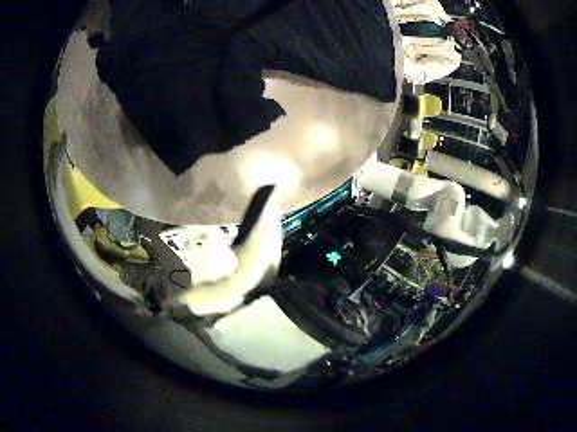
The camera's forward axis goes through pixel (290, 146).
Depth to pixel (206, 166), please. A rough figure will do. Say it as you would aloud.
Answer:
One hundred twenty-one millimetres.
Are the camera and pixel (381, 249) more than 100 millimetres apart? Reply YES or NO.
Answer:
YES.
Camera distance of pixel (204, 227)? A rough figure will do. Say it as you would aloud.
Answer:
One hundred seventy-three millimetres.
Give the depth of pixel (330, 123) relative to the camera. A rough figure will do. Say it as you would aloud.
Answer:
One hundred ninety-four millimetres.
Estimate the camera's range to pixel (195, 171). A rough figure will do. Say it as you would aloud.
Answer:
One hundred sixteen millimetres.
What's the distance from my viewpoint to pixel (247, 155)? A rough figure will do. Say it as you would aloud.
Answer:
One hundred forty-two millimetres.
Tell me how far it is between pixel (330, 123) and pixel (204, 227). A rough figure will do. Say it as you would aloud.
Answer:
Two hundred fifty-six millimetres.
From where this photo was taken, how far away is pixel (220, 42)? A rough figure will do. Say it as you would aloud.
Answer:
Ninety-six millimetres.
